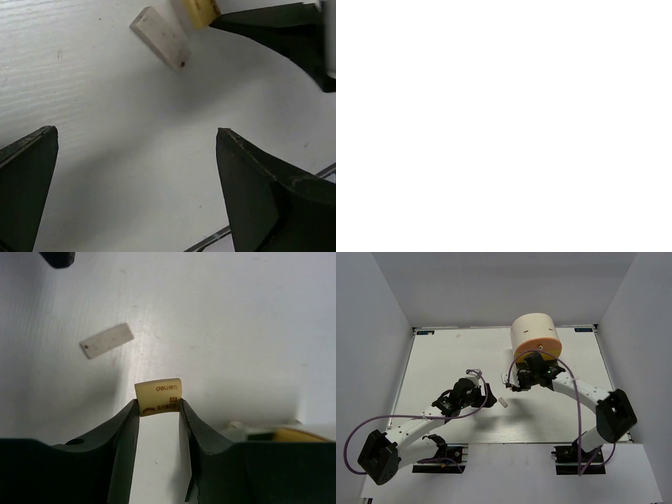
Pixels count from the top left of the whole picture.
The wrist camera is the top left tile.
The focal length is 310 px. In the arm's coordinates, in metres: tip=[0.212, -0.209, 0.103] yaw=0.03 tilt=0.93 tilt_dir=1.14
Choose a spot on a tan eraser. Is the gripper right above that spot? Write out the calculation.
Tan eraser: at (199, 4)
Going straight down, the gripper lands at: (76, 112)
Gap right in the image ≈ 0.087 m
Gap up in the image ≈ 0.081 m
Image right, in the arm's axes = (cos(yaw), sin(yaw)) = (cos(0.03), sin(0.03)) = (1.000, 0.030)
Image up, in the arm's axes = (-sin(yaw), cos(yaw)) = (-0.030, 1.000)
Move = gap right · image right + gap up · image up = 0.087 · (1.000, 0.030) + 0.081 · (-0.030, 1.000) = (0.085, 0.084) m
Goal = tip + move = (0.212, -0.209) + (0.085, 0.084) = (0.297, -0.125) m
Length of the move = √(0.085² + 0.084²) = 0.120 m
Lined up (within 0.02 m)? 0.120 ≥ 0.02, so no
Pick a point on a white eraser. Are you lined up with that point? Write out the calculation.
White eraser: at (160, 37)
Going straight down, the gripper lands at: (76, 112)
Gap right in the image ≈ 0.063 m
Gap up in the image ≈ 0.056 m
Image right, in the arm's axes = (cos(yaw), sin(yaw)) = (cos(0.03), sin(0.03)) = (1.000, 0.030)
Image up, in the arm's axes = (-sin(yaw), cos(yaw)) = (-0.030, 1.000)
Move = gap right · image right + gap up · image up = 0.063 · (1.000, 0.030) + 0.056 · (-0.030, 1.000) = (0.061, 0.058) m
Goal = tip + move = (0.212, -0.209) + (0.061, 0.058) = (0.273, -0.151) m
Length of the move = √(0.061² + 0.058²) = 0.084 m
Lined up (within 0.02 m)? 0.084 ≥ 0.02, so no
